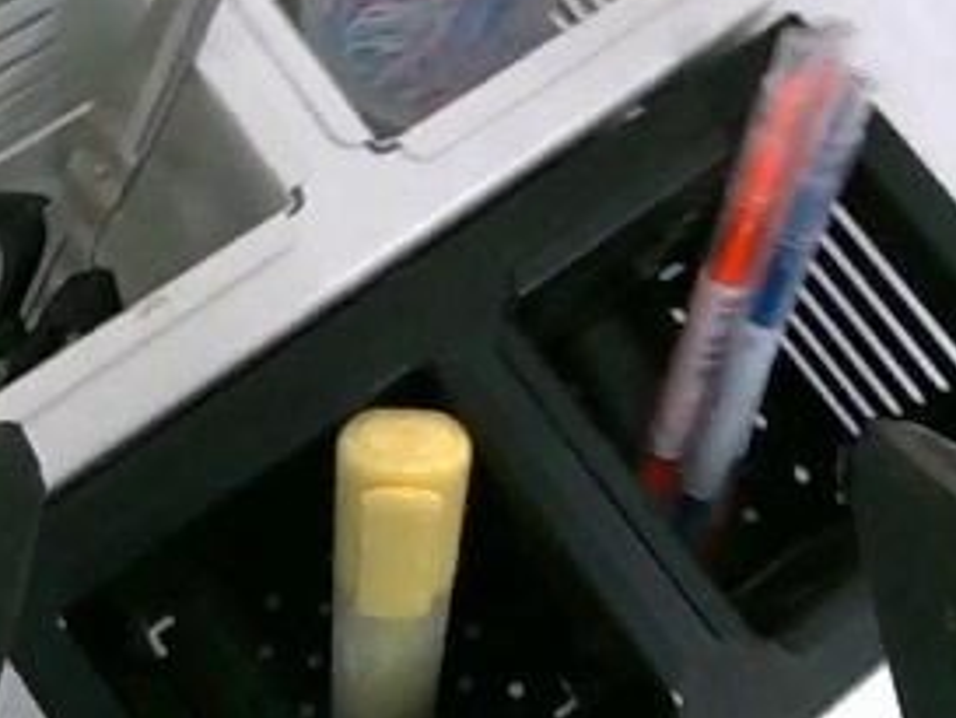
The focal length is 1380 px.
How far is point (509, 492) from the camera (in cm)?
24.1
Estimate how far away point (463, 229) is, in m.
0.251
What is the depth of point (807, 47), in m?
0.247
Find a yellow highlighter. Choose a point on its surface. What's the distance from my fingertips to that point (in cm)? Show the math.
Where the fingertips would meet: at (442, 449), depth ≈ 14.9 cm
Yellow highlighter: at (404, 457), depth ≈ 23.7 cm
Ahead = object depth − fingertip depth = 23.7 − 14.9 = 8.8 cm
Right of the fingertips ≈ -1.0 cm
Down from the fingertips ≈ 1.1 cm
Total distance = √(ahead² + right² + down²) = √(8.8² + (-1.0)² + 1.1²) = 8.9 cm
